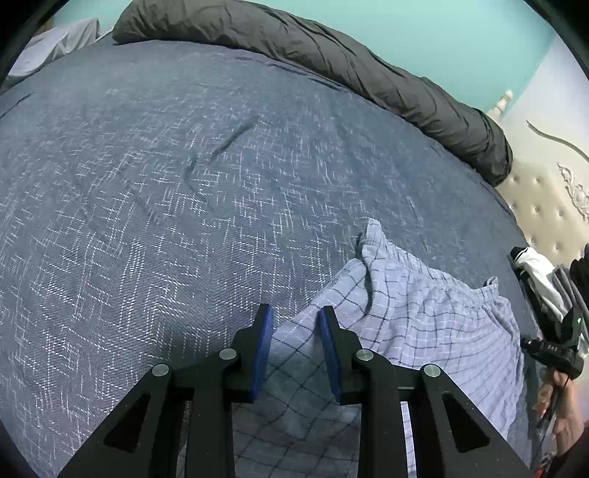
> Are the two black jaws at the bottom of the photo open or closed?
The gripper is open, with a gap between its two jaws.
> How far away does the blue bedspread at (147, 220) sit from the point where this was shot (cm)? Format: JSON
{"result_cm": 12.4}
> Check which of the point at (317, 205) and the point at (349, 398) is farther from the camera. Format: JSON
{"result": "point at (317, 205)"}
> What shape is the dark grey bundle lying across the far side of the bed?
It is a long, rounded roll, a bit like a tube.
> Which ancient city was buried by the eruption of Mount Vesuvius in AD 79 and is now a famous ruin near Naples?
Pompeii
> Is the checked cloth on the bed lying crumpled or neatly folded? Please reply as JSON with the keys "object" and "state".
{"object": "checked cloth", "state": "crumpled"}
> Is the point at (401, 355) further away from the camera than the point at (411, 260)? Format: JSON
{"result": false}
